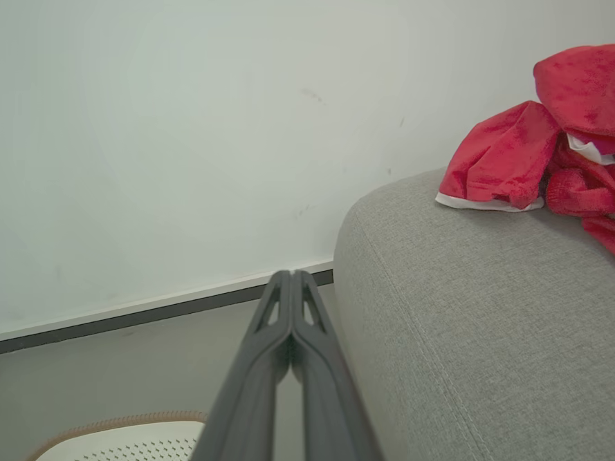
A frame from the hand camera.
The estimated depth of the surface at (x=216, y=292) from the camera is 790 millimetres.
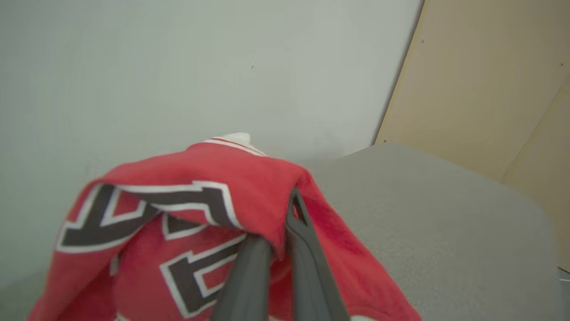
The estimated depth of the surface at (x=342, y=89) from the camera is 698 millimetres.
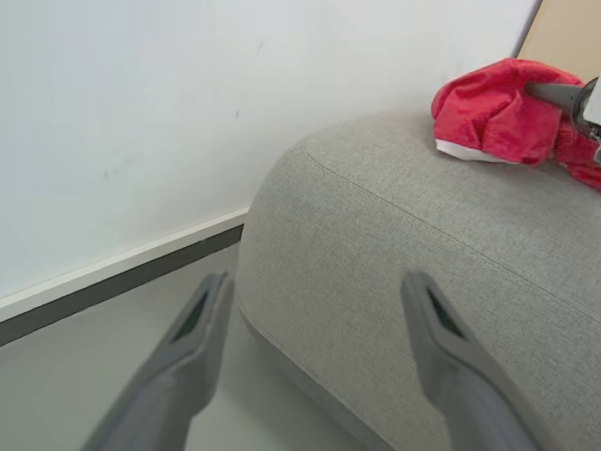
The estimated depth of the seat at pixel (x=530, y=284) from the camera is 312 millimetres.
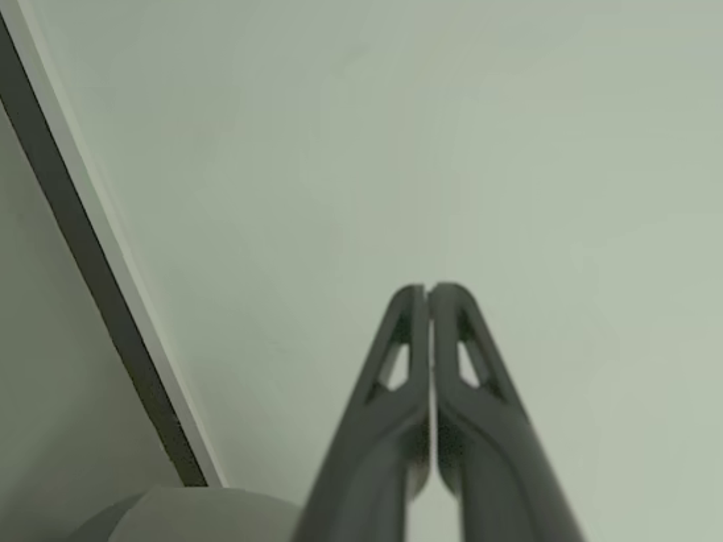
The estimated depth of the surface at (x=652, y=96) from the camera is 591 millimetres.
